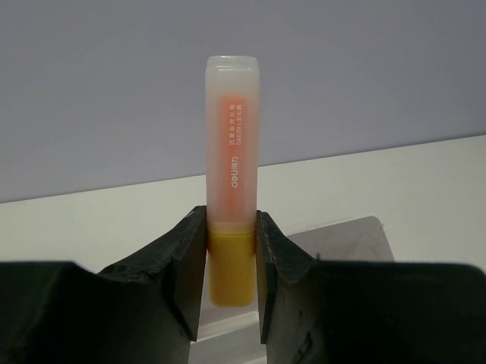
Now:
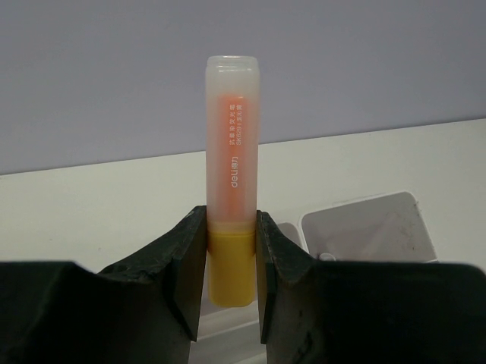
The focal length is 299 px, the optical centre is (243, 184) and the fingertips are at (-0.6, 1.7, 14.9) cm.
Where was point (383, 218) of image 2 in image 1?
[357, 238]
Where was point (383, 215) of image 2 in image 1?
[356, 236]
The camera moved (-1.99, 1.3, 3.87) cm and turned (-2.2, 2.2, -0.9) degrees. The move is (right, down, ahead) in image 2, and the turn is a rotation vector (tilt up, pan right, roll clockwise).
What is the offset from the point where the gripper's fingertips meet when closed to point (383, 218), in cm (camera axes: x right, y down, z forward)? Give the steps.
Match in image 1: (357, 238)
Lens distortion: small
With the camera's turn undone = (357, 238) rotated by (2.2, -2.2, 0.9) degrees = (343, 227)
Disparity in x = 343 - 383 = -40 px
Pixels from centre = 343 - 243 = 100 px
Depth = (focal length * move right - pixels from centre * move ahead) / disparity = (299 * (-1.99) - 100 * 3.87) / (-40) = (-595.01 - 387) / (-40) = -982.01 / (-40) = 24.6 cm
Right of the camera ≈ 11.7 cm
Down from the camera ≈ 2.8 cm
Offset = (right, down, depth) - fingertips = (11.7, 2.8, 24.6) - (-0.6, 1.7, 14.9) = (12.3, 1.1, 9.7) cm
Would closing now pinch that exact spot? no
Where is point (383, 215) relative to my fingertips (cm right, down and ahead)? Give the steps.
Match in image 1: (356, 236)
Lens distortion: small
With the camera's turn undone = (356, 236) rotated by (2.2, -2.2, 0.9) degrees = (342, 225)
Disparity in x = 342 - 383 = -41 px
Pixels from centre = 342 - 243 = 99 px
Depth = (focal length * move right - pixels from centre * move ahead) / disparity = (299 * (-1.99) - 99 * 3.87) / (-41) = (-595.01 - 383.13) / (-41) = -978.14 / (-41) = 23.9 cm
Right of the camera = (x - centre x) * depth / focal length = (383 - 243) * 23.9 / 299 = 11.2 cm
Down from the camera = (y - centre y) * depth / focal length = (215 - 184) * 23.9 / 299 = 2.5 cm
Offset = (right, down, depth) - fingertips = (11.2, 2.5, 23.9) - (-0.6, 1.7, 14.9) = (11.8, 0.8, 9.0) cm
Would closing now pinch that exact spot? no
